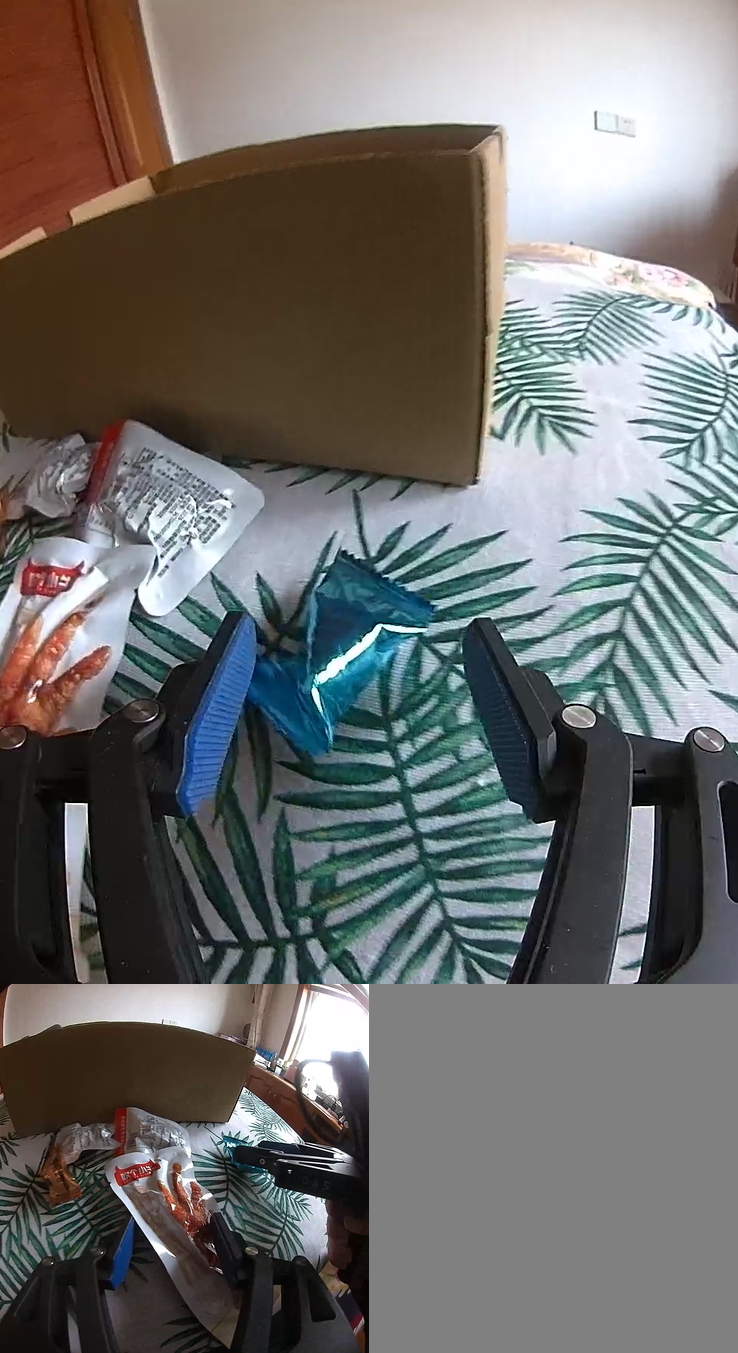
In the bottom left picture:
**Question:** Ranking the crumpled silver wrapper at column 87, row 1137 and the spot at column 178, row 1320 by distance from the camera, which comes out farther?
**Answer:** The crumpled silver wrapper at column 87, row 1137 sits farther back.

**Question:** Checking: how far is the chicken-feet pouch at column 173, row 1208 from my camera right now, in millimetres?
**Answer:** Roughly 118 millimetres from the viewpoint.

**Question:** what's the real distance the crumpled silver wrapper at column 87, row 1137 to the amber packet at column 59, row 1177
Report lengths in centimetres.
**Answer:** Roughly 5.5 centimetres in a straight line.

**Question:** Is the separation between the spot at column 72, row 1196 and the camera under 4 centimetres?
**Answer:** no

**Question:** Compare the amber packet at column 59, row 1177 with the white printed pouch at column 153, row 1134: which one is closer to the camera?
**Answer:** The amber packet.

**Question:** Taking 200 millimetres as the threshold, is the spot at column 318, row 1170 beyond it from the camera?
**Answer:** no

